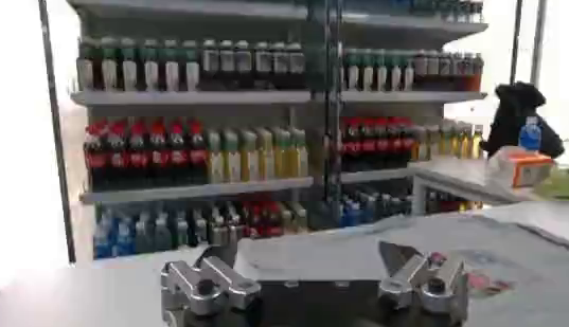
(1) Tell me the distance from the camera to point (556, 83). [meters] Return JSON.
Solution: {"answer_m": 2.66}
(2) Work out how far point (565, 181) is from the shirt @ (543, 270). [meters] Return JSON.
Solution: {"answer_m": 0.56}
(3) between the shirt @ (543, 270) and point (123, 115) which is further from camera
Return JSON.
Solution: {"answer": "point (123, 115)"}
(4) i need the depth for point (492, 180)
[meters] Return JSON.
Solution: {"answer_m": 1.15}
(5) Say the depth of point (315, 144). [meters] Return JSON.
Solution: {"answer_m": 1.47}
(6) Point (565, 181) is how far from the camera (meters)? Return JSON.
Solution: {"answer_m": 0.95}
(7) Is it more than 0.5 m from the camera to point (116, 164)? Return JSON.
Solution: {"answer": true}
